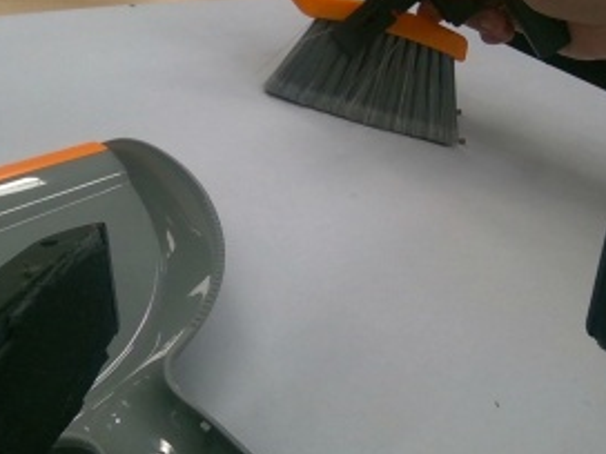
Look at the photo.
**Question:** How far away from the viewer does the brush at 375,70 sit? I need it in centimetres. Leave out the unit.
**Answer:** 33.9

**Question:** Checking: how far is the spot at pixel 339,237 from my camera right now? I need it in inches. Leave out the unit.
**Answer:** 9.8

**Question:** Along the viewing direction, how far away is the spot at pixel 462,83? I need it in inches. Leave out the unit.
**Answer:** 18.3

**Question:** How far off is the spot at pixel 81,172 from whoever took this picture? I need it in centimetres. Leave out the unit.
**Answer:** 23.3

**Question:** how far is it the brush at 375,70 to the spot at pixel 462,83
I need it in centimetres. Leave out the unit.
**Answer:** 16.3

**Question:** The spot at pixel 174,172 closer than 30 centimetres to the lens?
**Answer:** yes

